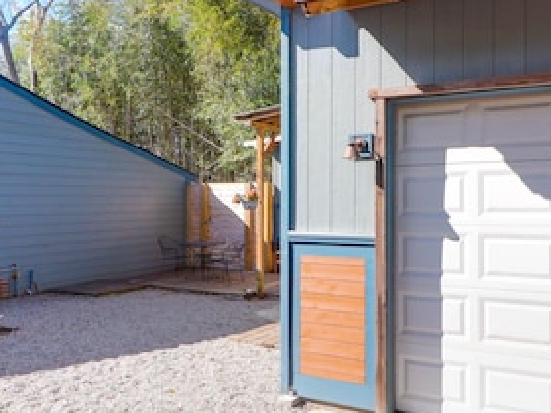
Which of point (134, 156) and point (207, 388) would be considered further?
point (134, 156)

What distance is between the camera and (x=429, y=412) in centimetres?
416

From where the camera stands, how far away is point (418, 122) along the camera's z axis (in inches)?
164

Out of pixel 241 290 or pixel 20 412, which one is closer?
pixel 20 412

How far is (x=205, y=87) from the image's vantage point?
57.4 feet

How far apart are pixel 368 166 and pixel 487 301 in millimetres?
1173

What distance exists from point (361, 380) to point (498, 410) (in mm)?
899

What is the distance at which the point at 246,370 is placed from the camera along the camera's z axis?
17.8 ft

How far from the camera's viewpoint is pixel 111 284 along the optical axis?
10702 mm

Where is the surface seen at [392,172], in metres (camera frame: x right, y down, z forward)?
(0.81, -0.24, 4.17)

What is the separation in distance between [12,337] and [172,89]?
1242cm

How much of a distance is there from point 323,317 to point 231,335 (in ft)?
8.99

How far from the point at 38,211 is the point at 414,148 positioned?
24.3 ft

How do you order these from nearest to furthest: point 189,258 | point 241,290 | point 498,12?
1. point 498,12
2. point 241,290
3. point 189,258

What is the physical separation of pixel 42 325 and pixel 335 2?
560 cm

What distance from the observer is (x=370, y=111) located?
4153 mm

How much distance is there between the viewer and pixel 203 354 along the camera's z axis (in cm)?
600

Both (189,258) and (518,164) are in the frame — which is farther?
(189,258)

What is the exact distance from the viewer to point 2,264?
9.24 metres

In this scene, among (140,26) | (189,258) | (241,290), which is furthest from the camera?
(140,26)

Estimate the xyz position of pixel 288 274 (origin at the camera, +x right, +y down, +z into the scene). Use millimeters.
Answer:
(93, 506, 4531)

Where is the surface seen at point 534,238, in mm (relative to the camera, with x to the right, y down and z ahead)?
(1619, 201, 3812)

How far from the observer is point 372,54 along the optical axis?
13.6ft
